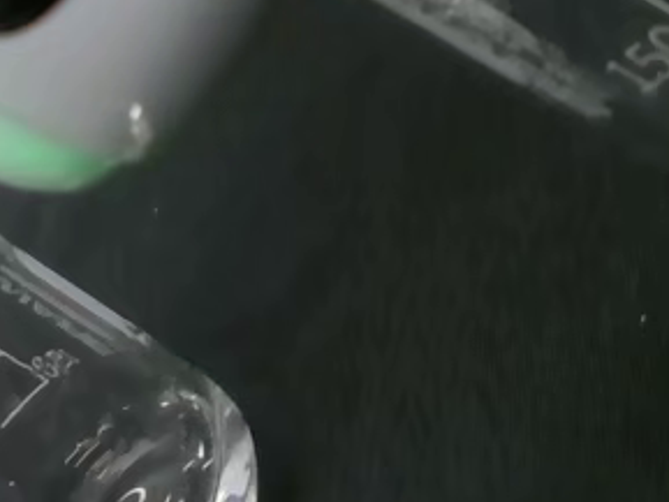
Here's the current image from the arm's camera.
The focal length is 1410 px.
Which of these two is further from the camera: the spot at (339, 315), the spot at (447, 396)?
My answer is the spot at (339, 315).
depth from camera for the spot at (533, 436)
No need to be exact.
The depth is 15 centimetres.
What's the spatial distance between the spot at (200, 139) and the spot at (447, 396)? No need to be exact.
Roughly 13 centimetres in a straight line.
